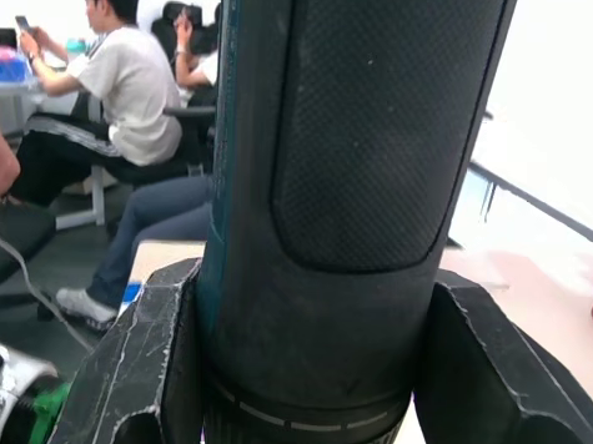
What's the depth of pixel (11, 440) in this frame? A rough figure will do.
It's about 27 centimeters away.
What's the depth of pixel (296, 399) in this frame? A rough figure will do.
It's about 7 centimeters away.
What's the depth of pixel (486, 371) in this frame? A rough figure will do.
It's about 6 centimeters away.
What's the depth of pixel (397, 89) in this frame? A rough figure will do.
It's about 6 centimeters away.
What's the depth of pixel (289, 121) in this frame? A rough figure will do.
It's about 6 centimeters away.
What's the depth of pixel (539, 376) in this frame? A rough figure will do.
It's about 6 centimeters away.
